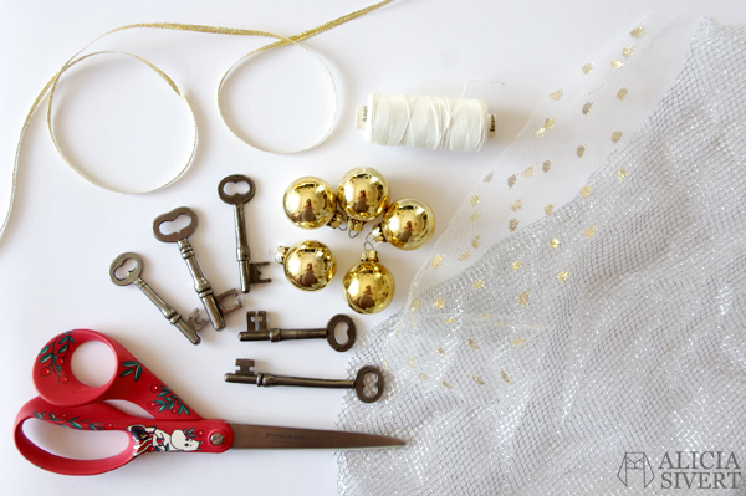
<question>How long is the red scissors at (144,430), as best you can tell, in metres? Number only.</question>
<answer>0.201</answer>
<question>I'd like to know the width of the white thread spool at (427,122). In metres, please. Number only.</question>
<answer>0.027</answer>
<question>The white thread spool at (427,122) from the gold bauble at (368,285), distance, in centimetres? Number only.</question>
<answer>9.2</answer>
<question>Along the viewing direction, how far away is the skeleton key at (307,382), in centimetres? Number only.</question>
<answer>34.5</answer>
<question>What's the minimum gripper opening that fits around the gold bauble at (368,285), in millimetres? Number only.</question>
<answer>28</answer>
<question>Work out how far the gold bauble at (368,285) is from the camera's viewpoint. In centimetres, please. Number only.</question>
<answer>32.8</answer>
